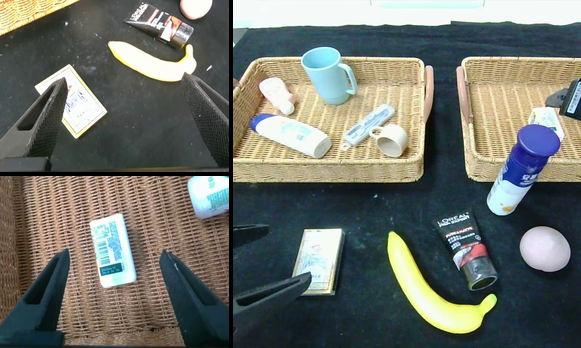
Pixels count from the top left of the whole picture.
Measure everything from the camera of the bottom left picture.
**Question:** What's the length of the vector from the surface at (93, 277) to the surface at (123, 192)?
A. 0.236 metres
B. 0.416 metres
C. 0.076 metres
D. 0.134 metres
**Answer:** D. 0.134 metres

**Question:** In this image, is the small white carton at pixel (113, 250) over 0.09 metres away from the camera?
A. No
B. Yes
**Answer:** B. Yes

**Question:** How far back from the lens is the surface at (83, 222)?
A. 0.235 metres
B. 0.122 metres
**Answer:** A. 0.235 metres

**Question:** Work out whether the surface at (93, 277) or the surface at (37, 310) is the more distant one.
A. the surface at (93, 277)
B. the surface at (37, 310)
**Answer:** A. the surface at (93, 277)

